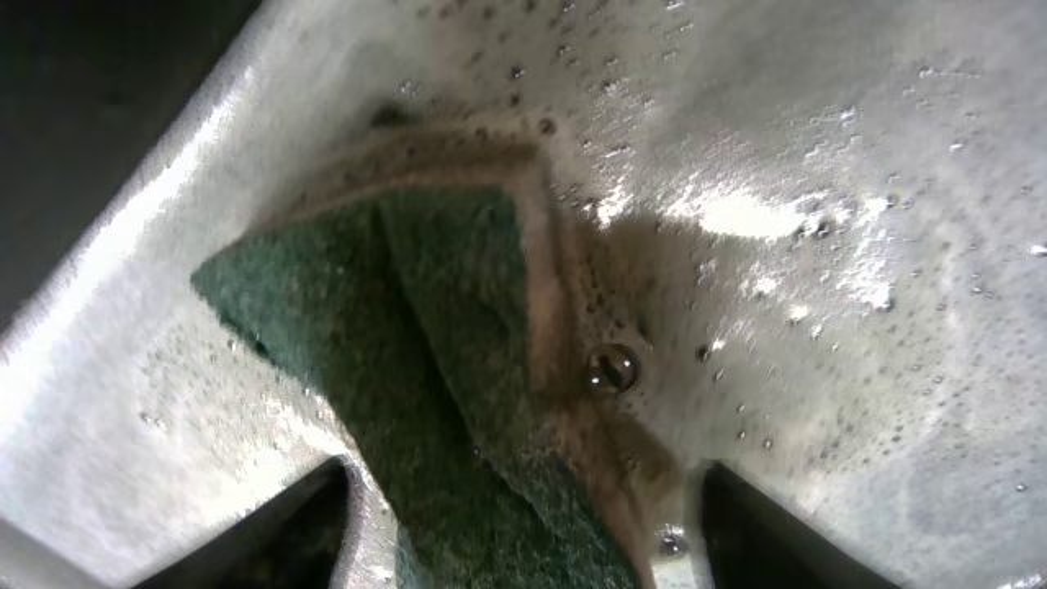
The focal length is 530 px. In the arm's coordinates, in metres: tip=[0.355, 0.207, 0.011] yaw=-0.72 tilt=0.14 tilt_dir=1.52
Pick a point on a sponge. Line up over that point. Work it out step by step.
Sponge: pixel (372, 293)
Going straight down, the gripper lands at: (519, 483)
Gap right in the image: about -0.021 m
Gap up in the image: about 0.039 m
Image right, in the arm's axes = (cos(yaw), sin(yaw)) = (cos(-0.72), sin(-0.72)) = (0.752, -0.659)
Image up, in the arm's axes = (-sin(yaw), cos(yaw)) = (0.659, 0.752)
Move = gap right * image right + gap up * image up = -0.021 * (0.752, -0.659) + 0.039 * (0.659, 0.752) = (0.010, 0.043) m
Goal = tip + move = (0.355, 0.207) + (0.010, 0.043) = (0.365, 0.250) m
Length of the move = sqrt(0.010^2 + 0.043^2) = 0.044 m
Lined up before the move (within 0.02 m)? 0.044 >= 0.02, so no
